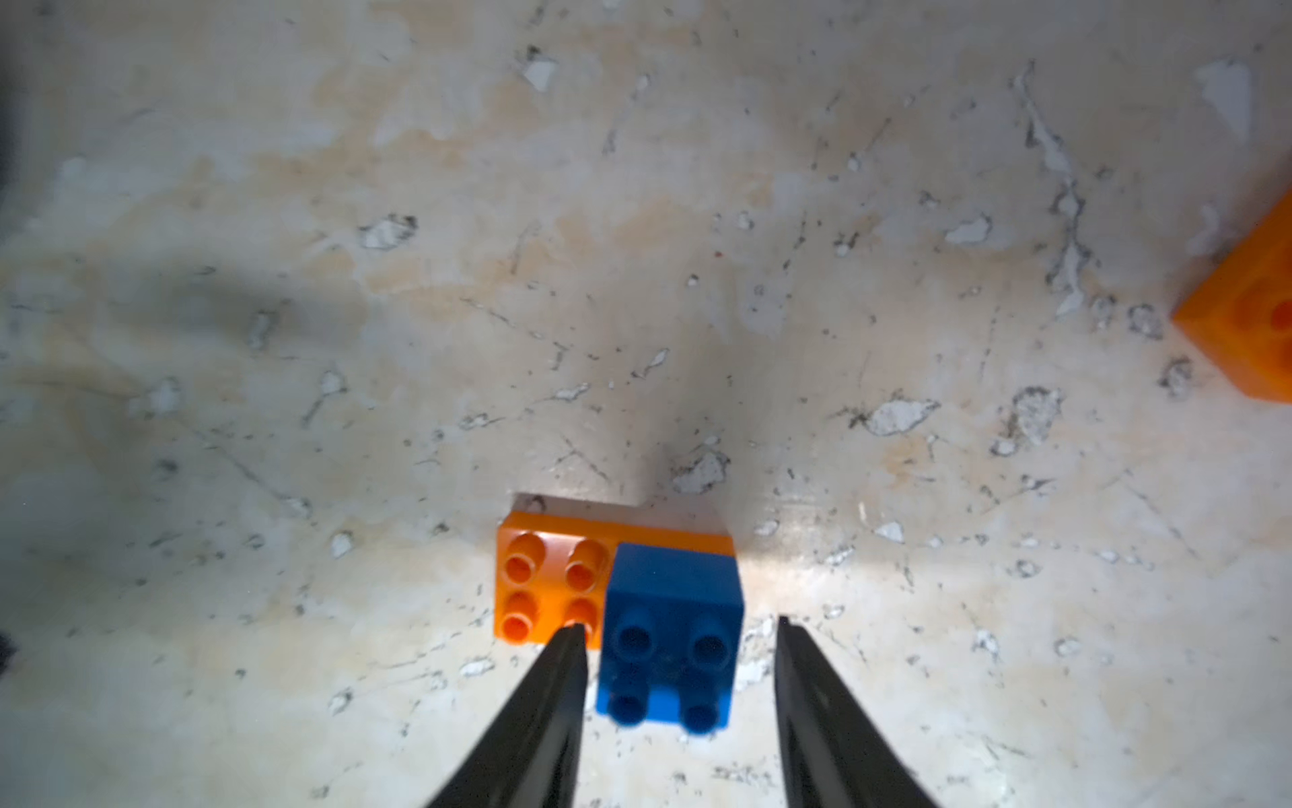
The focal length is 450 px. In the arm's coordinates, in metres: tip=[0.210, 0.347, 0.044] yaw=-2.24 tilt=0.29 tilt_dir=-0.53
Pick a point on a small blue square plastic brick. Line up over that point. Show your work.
Small blue square plastic brick: pixel (671, 609)
Where the gripper would land: (664, 654)
Gap right in the picture ≈ 0.001 m
Gap up in the picture ≈ 0.011 m
Picture right, in the arm's axes = (cos(yaw), sin(yaw)) = (cos(-2.24), sin(-2.24)) = (-0.620, -0.784)
Picture up, in the arm's axes = (-sin(yaw), cos(yaw)) = (0.784, -0.620)
Move = gap right × picture right + gap up × picture up = 0.001 × (-0.620, -0.784) + 0.011 × (0.784, -0.620) = (0.008, -0.008) m
New position = tip + move = (0.210, 0.347) + (0.008, -0.008) = (0.218, 0.339) m
Length of the move = √(0.008² + (-0.008)²) = 0.011 m
Lined up before moving (within 0.02 m)? 0.011 < 0.02, so yes
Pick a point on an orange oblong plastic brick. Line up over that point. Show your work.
Orange oblong plastic brick: pixel (545, 582)
Where the gripper would land: (664, 654)
Gap right in the picture ≈ -0.031 m
Gap up in the picture ≈ 0.004 m
Picture right, in the arm's axes = (cos(yaw), sin(yaw)) = (cos(-2.24), sin(-2.24)) = (-0.620, -0.784)
Picture up, in the arm's axes = (-sin(yaw), cos(yaw)) = (0.784, -0.620)
Move = gap right × picture right + gap up × picture up = -0.031 × (-0.620, -0.784) + 0.004 × (0.784, -0.620) = (0.022, 0.022) m
New position = tip + move = (0.210, 0.347) + (0.022, 0.022) = (0.232, 0.369) m
Length of the move = √(0.022² + 0.022²) = 0.031 m
Lined up before moving (within 0.02 m)? 0.031 ≥ 0.02, so no
